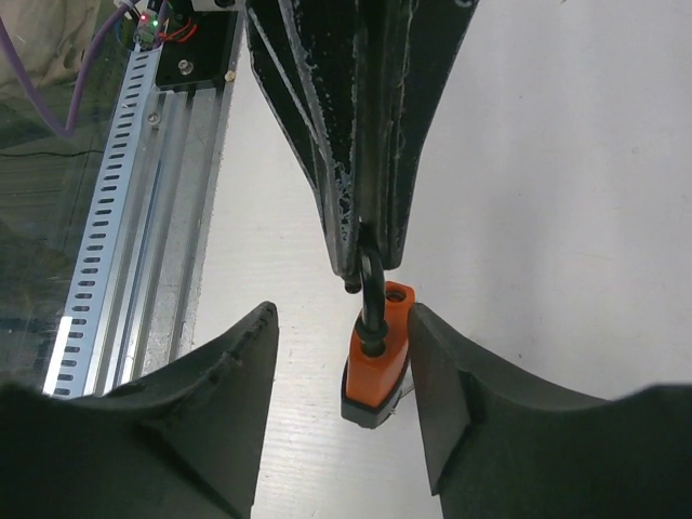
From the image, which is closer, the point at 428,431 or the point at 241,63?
the point at 428,431

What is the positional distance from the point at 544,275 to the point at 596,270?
3.0cm

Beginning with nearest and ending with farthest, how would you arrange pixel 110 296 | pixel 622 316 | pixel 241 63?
pixel 622 316 → pixel 110 296 → pixel 241 63

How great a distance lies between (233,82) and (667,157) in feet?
1.116

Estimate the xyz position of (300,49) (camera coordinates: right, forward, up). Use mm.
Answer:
(-10, 87, 44)

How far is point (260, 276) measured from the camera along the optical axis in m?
0.313

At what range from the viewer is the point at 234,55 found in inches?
15.05

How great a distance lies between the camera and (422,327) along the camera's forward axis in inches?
4.73

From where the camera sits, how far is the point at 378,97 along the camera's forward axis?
0.317 ft

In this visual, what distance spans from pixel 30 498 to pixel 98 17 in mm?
927

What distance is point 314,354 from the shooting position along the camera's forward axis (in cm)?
28.7

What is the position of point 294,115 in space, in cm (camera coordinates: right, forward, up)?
(-1.7, 13.5, 4.7)

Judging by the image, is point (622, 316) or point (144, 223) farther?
point (144, 223)

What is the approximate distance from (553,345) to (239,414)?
0.219m

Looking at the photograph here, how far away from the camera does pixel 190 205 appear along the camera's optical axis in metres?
0.350

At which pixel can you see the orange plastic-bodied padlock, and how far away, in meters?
[375, 362], 0.142 meters

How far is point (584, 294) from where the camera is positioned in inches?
10.10

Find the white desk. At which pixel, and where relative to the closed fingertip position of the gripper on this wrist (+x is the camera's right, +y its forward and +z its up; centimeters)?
[541,162], offset (13.4, 13.7, 8.6)

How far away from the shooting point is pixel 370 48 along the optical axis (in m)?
0.089
